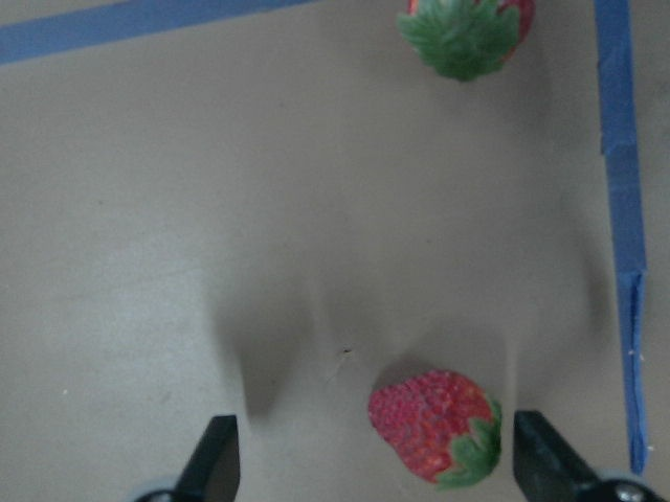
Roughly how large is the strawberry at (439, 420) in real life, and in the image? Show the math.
True size: about 3.4 cm
Endpoints: (406, 381), (486, 475)
Apparent size = sqrt((486 - 406)^2 + (475 - 381)^2) = 123 px
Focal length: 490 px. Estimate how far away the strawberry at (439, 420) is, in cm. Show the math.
Distance = focal length * true size / apparent size = 490 * 3.4 / 123 = 13.5 cm
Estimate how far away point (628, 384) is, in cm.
16.1
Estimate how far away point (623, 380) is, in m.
0.161
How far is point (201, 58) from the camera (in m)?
0.139
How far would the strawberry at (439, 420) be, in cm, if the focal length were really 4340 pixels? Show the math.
Distance = focal length * true size / apparent size = 4340 * 3.4 / 123 = 120.0 cm
